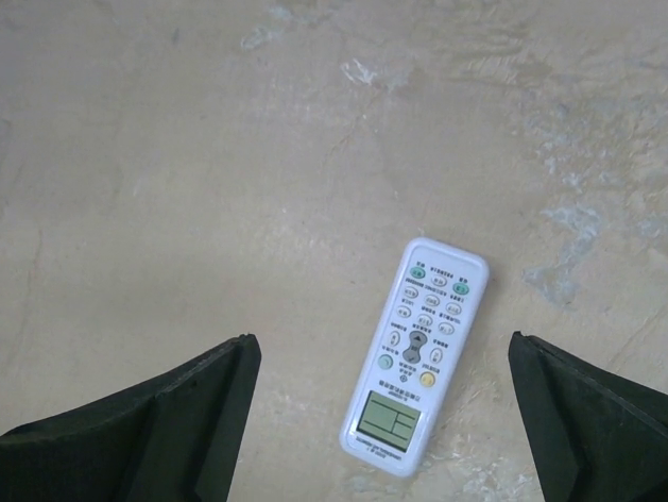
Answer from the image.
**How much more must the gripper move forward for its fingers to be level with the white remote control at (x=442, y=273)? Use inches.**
about 3.3 inches

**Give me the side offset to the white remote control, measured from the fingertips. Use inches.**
right: 1.2 inches

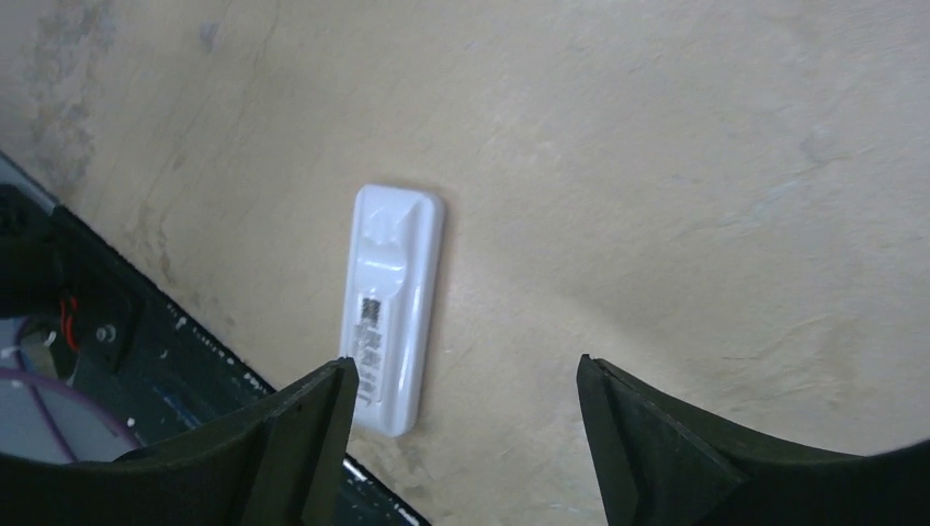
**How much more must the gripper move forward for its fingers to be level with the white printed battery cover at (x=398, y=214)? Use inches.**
about 3.9 inches

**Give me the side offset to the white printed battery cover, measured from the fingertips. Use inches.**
left: 1.4 inches

